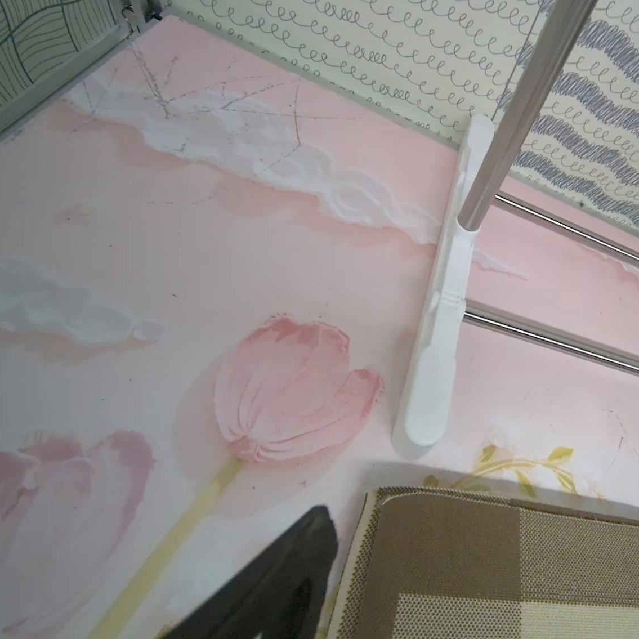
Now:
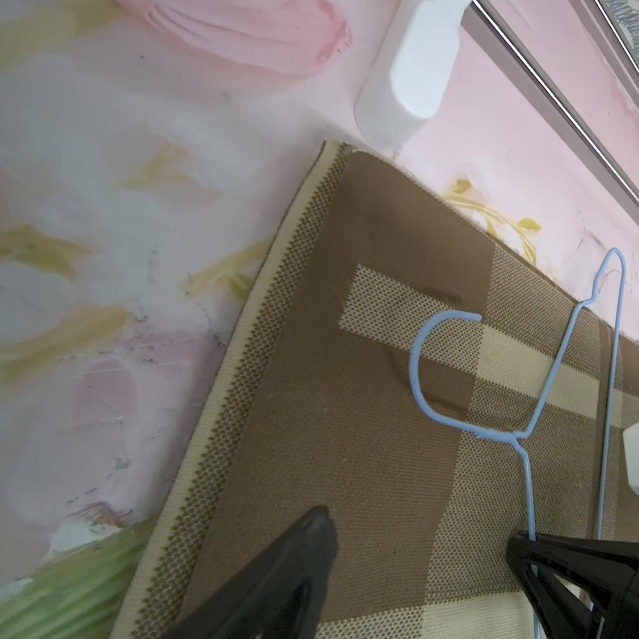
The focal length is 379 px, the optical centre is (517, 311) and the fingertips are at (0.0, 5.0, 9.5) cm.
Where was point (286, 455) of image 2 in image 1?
out of view
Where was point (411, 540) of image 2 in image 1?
out of view
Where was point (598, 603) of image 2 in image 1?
out of view
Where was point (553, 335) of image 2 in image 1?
[601, 578]
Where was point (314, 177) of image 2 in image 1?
[361, 527]
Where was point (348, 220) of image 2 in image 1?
[387, 557]
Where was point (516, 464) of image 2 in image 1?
out of view
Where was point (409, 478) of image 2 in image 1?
out of view
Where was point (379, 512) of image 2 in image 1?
out of view
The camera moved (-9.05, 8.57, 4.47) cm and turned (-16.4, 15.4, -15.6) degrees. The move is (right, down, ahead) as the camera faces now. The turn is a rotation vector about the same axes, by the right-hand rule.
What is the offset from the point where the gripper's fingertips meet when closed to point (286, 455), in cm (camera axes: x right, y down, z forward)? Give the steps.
Same point in image 1: out of view, so can't triangulate
Estimated depth ≈ 16.2 cm
Right of the camera ≈ -9.9 cm
Down from the camera ≈ 5.8 cm
Offset = (right, down, depth) - fingertips = (-9.9, 5.8, 16.2) - (0.0, 5.0, 9.5) = (-9.9, 0.8, 6.7) cm
Between the fingers? no
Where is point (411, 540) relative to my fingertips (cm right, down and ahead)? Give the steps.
Same point in image 1: out of view, so can't triangulate
Estimated depth ≈ 19.5 cm
Right of the camera ≈ -5.4 cm
Down from the camera ≈ 11.1 cm
Offset = (right, down, depth) - fingertips = (-5.4, 11.1, 19.5) - (0.0, 5.0, 9.5) = (-5.4, 6.1, 10.0) cm
Between the fingers? no
